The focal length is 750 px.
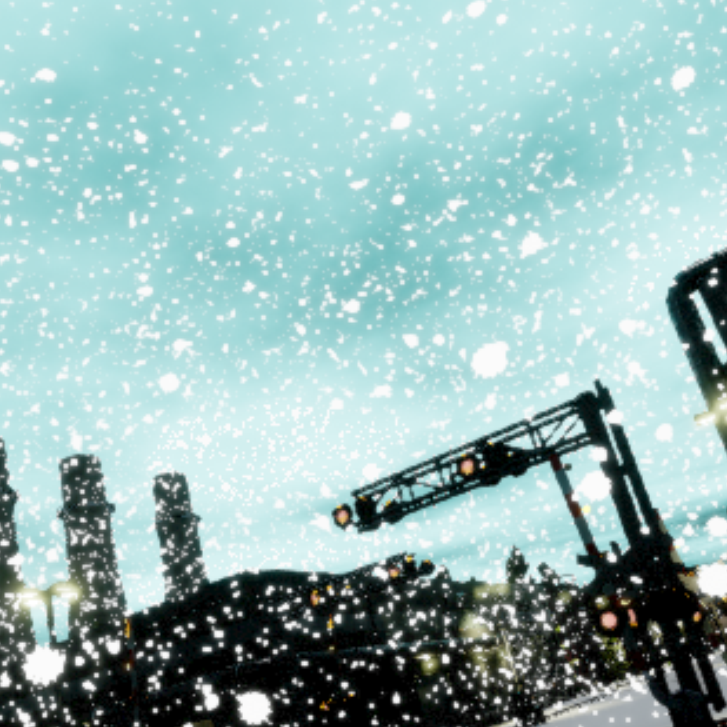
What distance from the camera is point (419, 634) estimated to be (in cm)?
4879

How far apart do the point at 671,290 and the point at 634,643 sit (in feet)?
58.8

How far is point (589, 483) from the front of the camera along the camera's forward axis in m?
2.72

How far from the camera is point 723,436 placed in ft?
92.3

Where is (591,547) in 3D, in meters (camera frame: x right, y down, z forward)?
(5.29, 4.41, 17.26)

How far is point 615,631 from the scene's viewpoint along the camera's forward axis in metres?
16.3

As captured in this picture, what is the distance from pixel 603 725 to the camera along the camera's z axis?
35.1m

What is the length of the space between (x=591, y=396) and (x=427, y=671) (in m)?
34.1

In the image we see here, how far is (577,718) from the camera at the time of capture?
4408 centimetres

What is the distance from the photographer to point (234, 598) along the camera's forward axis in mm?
36898

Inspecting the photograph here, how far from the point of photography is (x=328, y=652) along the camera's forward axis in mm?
37030

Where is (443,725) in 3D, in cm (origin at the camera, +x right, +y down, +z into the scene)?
(526, 2408, 4669)

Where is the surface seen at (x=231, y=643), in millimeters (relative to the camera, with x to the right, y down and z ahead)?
(-6702, 14427, 36252)

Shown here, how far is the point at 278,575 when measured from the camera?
1510 inches
